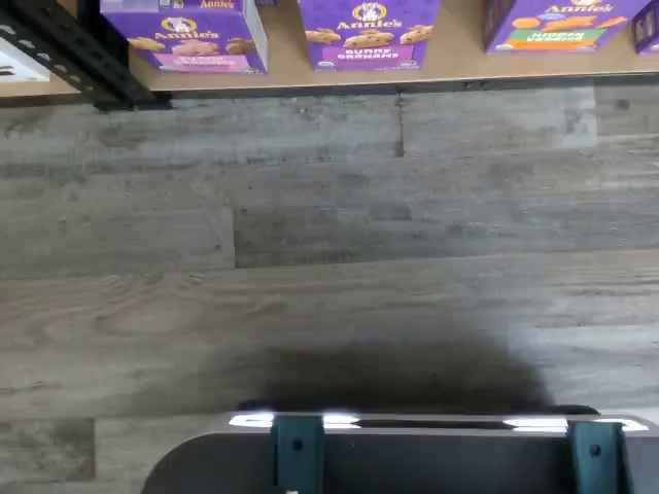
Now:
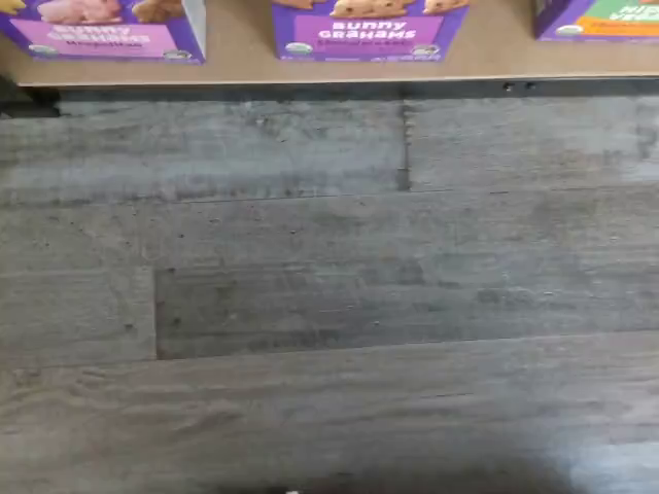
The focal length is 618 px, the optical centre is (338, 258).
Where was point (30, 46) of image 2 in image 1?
[160, 67]
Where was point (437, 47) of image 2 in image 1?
[415, 62]
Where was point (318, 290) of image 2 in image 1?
[340, 224]
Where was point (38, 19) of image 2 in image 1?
[170, 53]
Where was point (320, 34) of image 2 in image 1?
[338, 56]
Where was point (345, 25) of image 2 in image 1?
[353, 51]
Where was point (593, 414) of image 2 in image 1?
[526, 307]
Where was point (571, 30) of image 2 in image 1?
[506, 47]
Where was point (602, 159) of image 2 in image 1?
[539, 132]
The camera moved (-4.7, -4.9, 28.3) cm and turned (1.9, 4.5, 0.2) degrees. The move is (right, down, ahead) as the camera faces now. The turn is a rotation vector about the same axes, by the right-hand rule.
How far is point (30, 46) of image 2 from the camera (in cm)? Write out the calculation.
Match in image 1: (160, 67)
Lens distortion: small
With the camera's turn undone = (160, 67) rotated by (-1.9, -4.5, -0.2) degrees = (107, 85)
Shift in x = 107 − 30 = 77 px
Pixels from centre = 107 − 338 = -231 px
Depth = (focal length × move right − pixels from centre × move ahead) ÷ shift = (618 × (-4.7) − (-231) × 28.3) ÷ 77 = (-2904.6 − (-6537.3)) ÷ 77 = 3632.7 ÷ 77 = 47.2 cm
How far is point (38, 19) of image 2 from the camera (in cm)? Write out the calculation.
Match in image 1: (170, 53)
Lens distortion: small
With the camera's turn undone = (170, 53) rotated by (-1.9, -4.5, -0.2) degrees = (118, 71)
Shift in x = 118 − 38 = 80 px
Pixels from centre = 118 − 338 = -220 px
Depth = (focal length × move right − pixels from centre × move ahead) ÷ shift = (618 × (-4.7) − (-220) × 28.3) ÷ 80 = (-2904.6 − (-6226)) ÷ 80 = 3321.4 ÷ 80 = 41.5 cm
